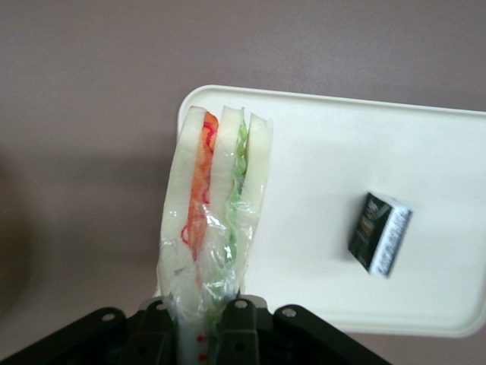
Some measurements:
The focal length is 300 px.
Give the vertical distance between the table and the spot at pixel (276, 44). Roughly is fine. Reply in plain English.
Its height is 0.00 metres.
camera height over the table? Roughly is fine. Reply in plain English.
The camera is at 0.31 metres.
